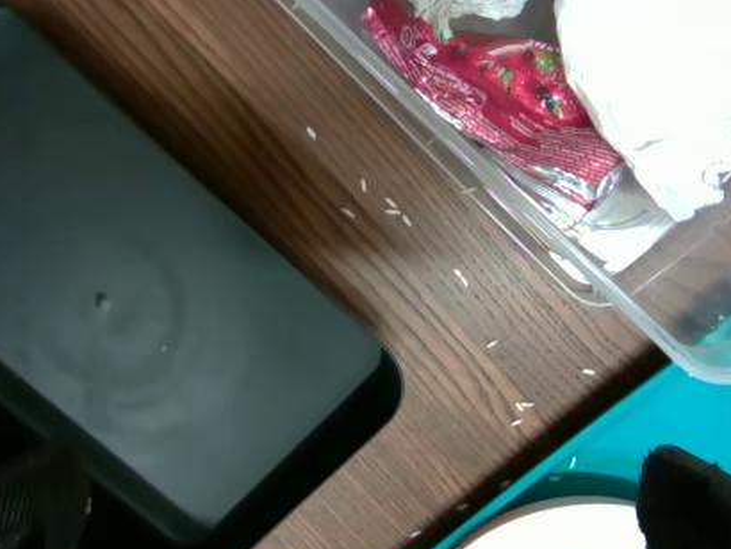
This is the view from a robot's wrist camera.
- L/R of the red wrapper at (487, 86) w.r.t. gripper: Right.
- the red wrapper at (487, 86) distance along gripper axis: 17.2 cm.
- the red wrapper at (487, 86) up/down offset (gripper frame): Up: 3.3 cm.
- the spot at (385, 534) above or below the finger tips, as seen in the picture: Below.
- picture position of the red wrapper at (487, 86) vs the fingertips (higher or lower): Higher.
